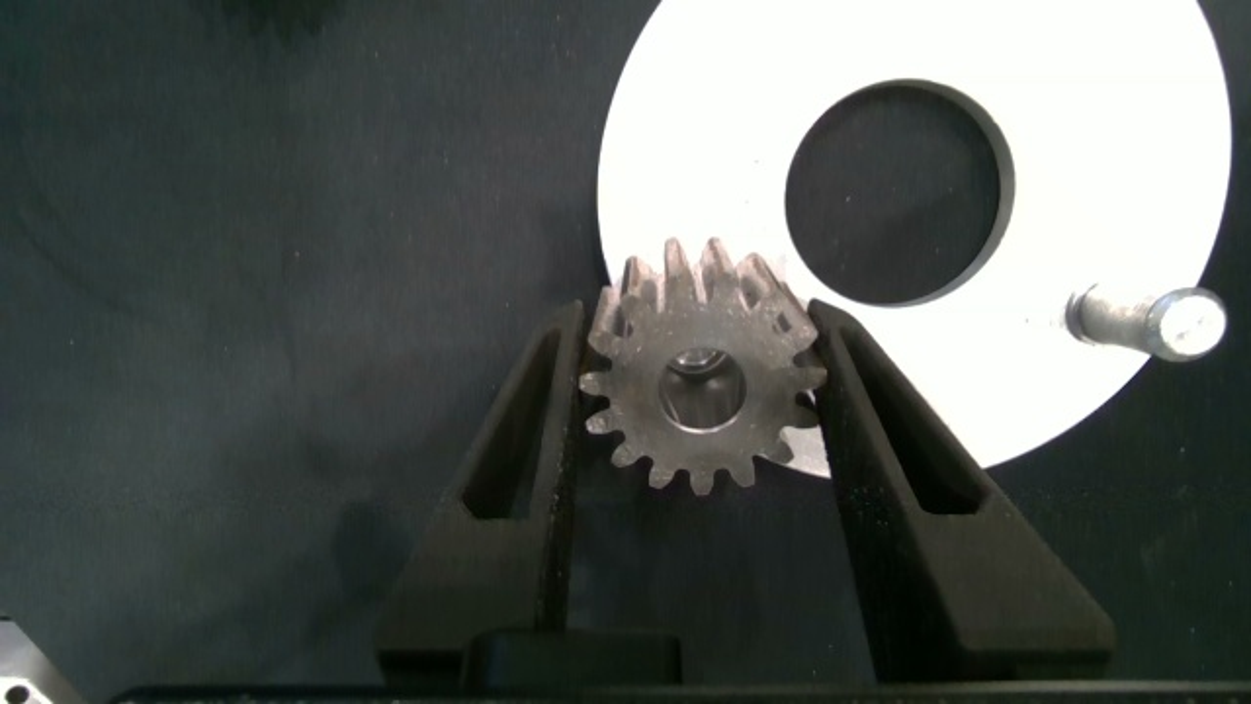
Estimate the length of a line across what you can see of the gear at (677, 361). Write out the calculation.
Physical span: about 3.7 cm
Edges: (593, 346), (814, 386)
Span in pixels = sqrt((814 - 593)^2 + (386 - 346)^2) = 225 px
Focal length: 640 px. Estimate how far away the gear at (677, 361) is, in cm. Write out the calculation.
Depth = focal length * physical span / span in pixels = 640 * 3.7 / 225 = 10.5 cm
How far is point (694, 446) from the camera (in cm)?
10.9
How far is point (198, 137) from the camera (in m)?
0.168
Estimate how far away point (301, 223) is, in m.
0.169
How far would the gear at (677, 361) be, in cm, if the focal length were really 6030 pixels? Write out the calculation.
Depth = focal length * physical span / span in pixels = 6030 * 3.7 / 225 = 99.2 cm
